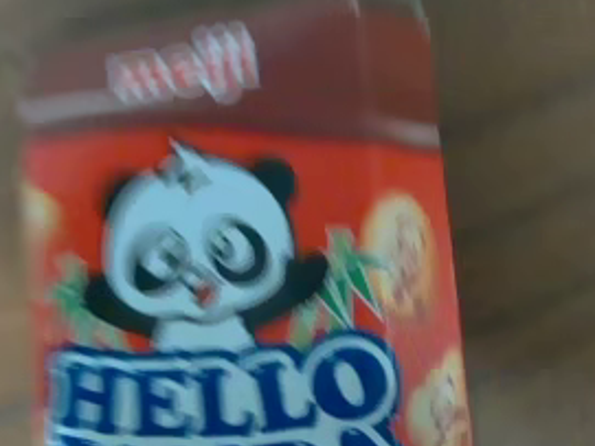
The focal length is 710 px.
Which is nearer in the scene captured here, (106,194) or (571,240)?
(106,194)

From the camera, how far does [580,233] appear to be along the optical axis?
14.7 cm

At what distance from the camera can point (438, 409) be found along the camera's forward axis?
0.113m

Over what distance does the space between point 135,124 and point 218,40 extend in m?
0.019

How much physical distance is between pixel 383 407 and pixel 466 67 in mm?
78

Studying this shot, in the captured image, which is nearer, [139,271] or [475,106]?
[139,271]

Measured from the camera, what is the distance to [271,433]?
10.8 centimetres

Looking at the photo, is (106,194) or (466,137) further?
(466,137)

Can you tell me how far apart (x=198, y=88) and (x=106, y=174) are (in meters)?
0.021

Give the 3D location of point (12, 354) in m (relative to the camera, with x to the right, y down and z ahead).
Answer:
(-0.064, 0.030, 0.157)

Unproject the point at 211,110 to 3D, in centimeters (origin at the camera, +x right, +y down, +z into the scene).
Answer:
(-1.4, -1.8, 11.3)

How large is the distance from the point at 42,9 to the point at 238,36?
0.073 meters

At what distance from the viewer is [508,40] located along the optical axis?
15.1cm

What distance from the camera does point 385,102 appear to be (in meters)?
0.114

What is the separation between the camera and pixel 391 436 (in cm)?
10.8

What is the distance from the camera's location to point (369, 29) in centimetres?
11.4

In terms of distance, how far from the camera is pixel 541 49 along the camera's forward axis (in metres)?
0.150

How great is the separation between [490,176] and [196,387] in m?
0.077

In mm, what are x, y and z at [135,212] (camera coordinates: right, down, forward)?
(-26, -2, 114)

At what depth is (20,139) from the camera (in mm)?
161

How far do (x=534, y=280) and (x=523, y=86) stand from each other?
1.57 inches
